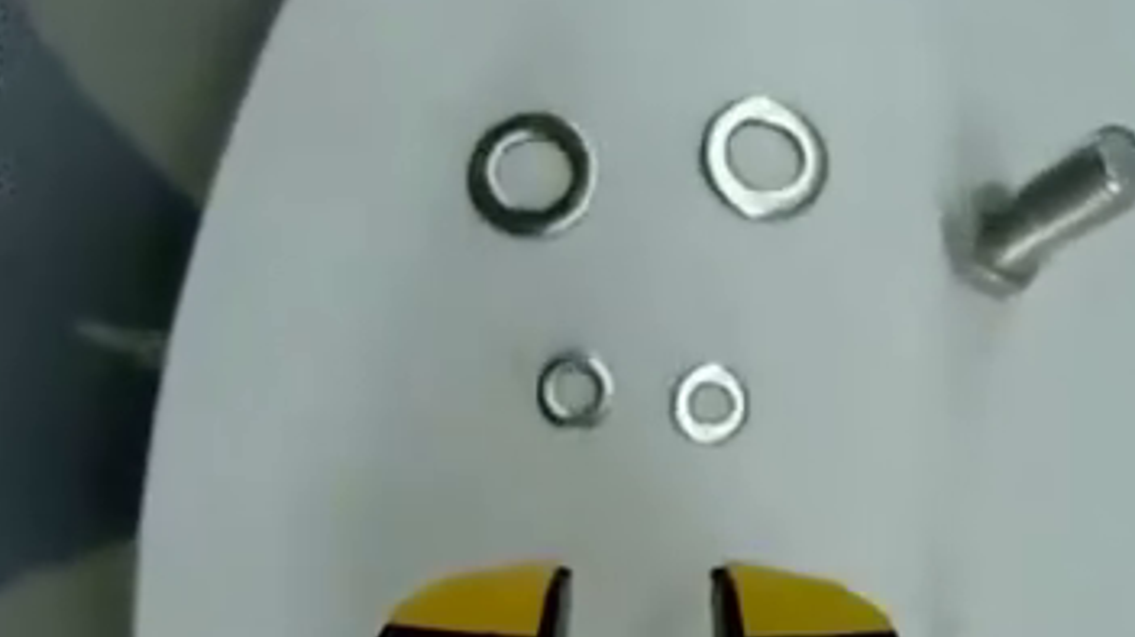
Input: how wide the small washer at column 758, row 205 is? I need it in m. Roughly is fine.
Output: 0.03 m
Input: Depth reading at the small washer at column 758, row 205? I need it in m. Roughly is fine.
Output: 0.18 m
